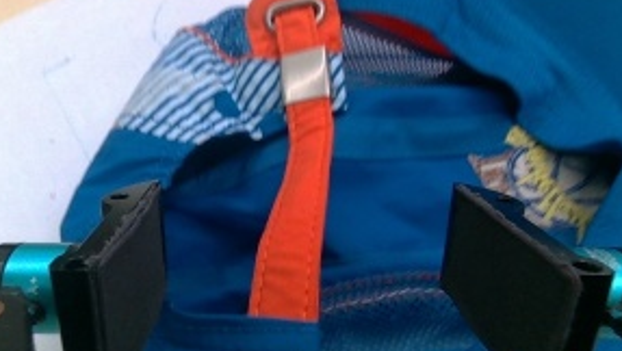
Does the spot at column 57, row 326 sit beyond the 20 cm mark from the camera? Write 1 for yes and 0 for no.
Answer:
0
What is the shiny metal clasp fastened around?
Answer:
the orange strap
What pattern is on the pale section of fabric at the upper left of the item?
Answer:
blue and white stripes
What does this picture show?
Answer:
A close-up of a blue fabric item with an orange strap and a metal clasp, lying on a pale surface between two black gripper fingers.
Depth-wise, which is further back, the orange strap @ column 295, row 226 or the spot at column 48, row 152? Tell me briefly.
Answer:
It would be the spot at column 48, row 152.
